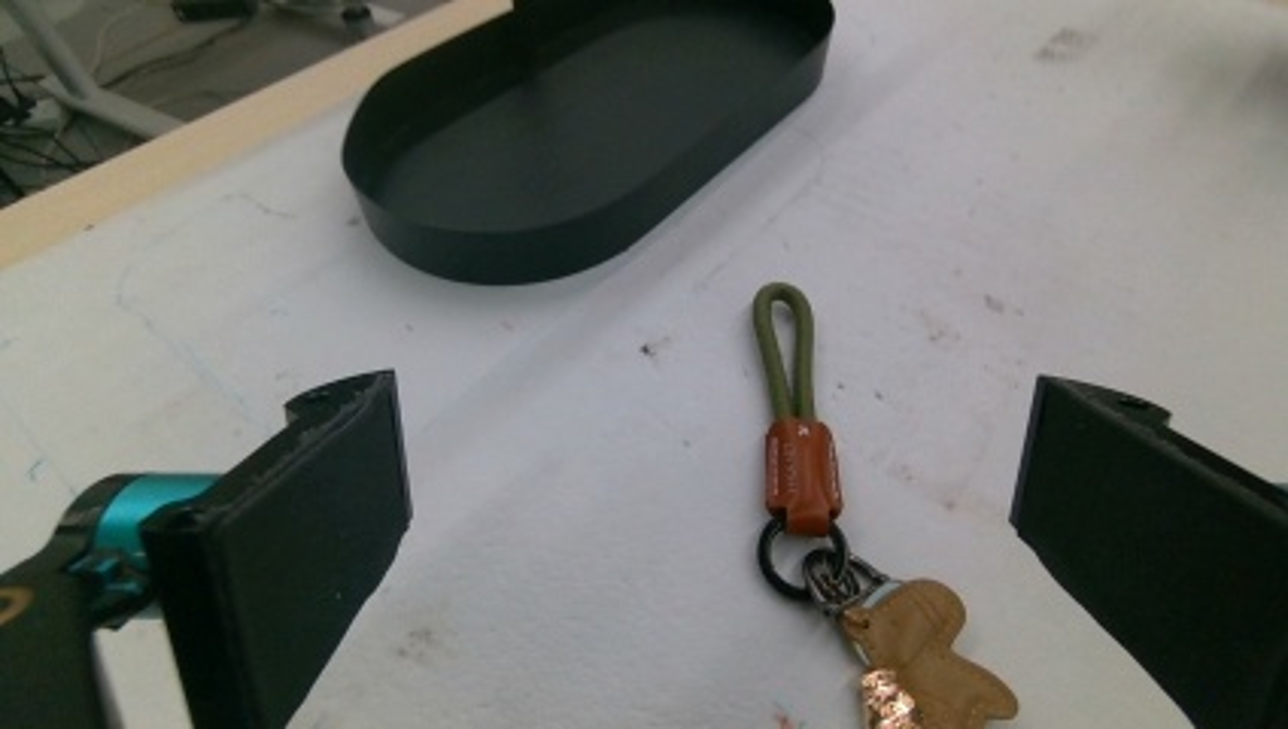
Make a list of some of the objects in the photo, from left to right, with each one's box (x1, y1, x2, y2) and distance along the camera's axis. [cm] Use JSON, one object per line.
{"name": "black oval tray", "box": [343, 0, 832, 282], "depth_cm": 34.1}
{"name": "keychain with green loop", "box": [753, 282, 844, 538], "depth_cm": 20.6}

